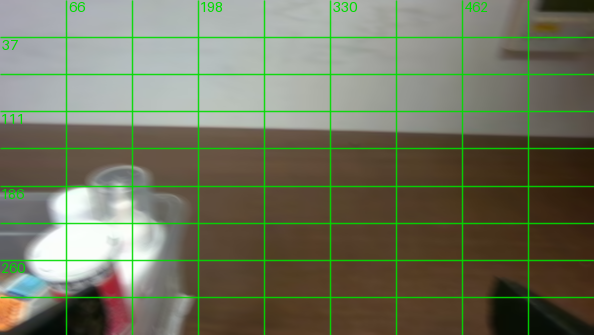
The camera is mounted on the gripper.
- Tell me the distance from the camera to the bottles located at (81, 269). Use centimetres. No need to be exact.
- It's about 15cm away.
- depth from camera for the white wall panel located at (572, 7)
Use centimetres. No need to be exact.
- Close to 53cm.
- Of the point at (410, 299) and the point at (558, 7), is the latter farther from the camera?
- yes
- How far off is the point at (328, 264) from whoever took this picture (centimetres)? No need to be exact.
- Maybe 35cm.
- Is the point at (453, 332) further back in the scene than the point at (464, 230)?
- no
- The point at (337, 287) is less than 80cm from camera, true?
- yes
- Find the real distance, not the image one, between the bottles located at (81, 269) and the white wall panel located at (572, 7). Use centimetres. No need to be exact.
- 67cm or so.
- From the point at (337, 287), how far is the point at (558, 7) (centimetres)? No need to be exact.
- About 51cm, straight-line.
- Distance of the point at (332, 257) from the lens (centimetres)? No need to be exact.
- 36cm, roughly.
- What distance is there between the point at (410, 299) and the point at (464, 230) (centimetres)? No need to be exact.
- Around 13cm.
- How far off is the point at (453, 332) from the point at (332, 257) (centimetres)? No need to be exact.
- Close to 12cm.
